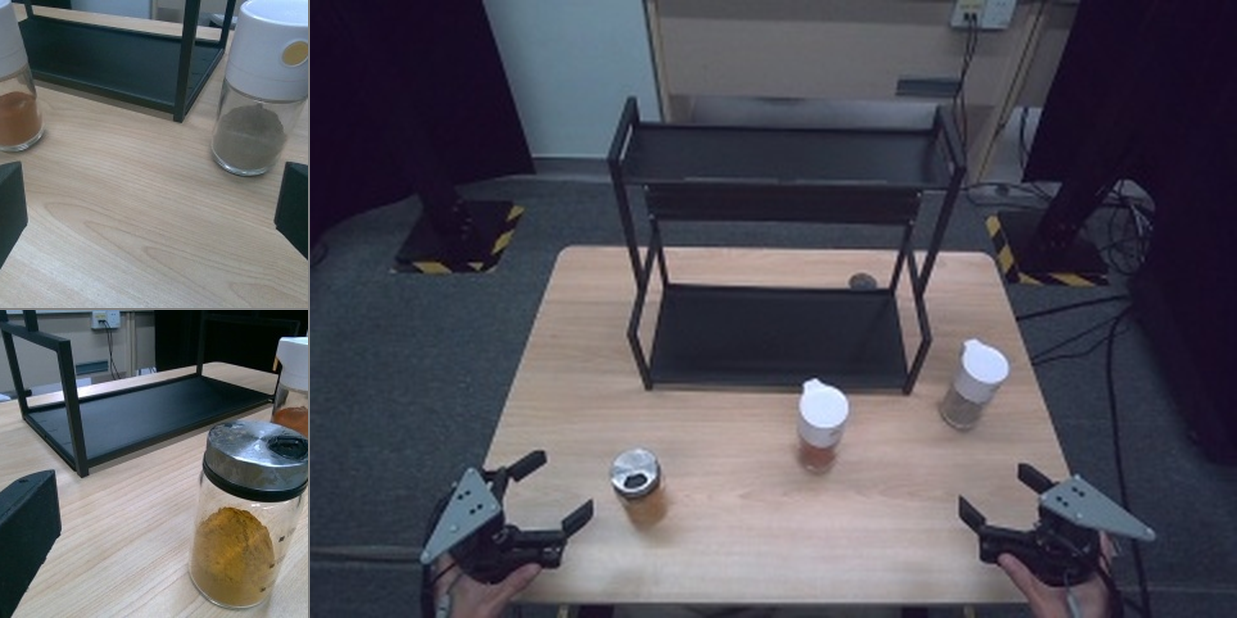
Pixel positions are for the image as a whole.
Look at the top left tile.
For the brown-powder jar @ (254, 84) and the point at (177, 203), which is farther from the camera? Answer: That would be the point at (177, 203).
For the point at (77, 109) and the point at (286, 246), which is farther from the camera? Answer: That would be the point at (77, 109).
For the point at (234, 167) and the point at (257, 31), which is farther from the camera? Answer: That would be the point at (234, 167).
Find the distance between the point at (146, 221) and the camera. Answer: Maybe 20.0 cm.
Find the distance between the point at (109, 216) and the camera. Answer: 20.2 cm from the camera.
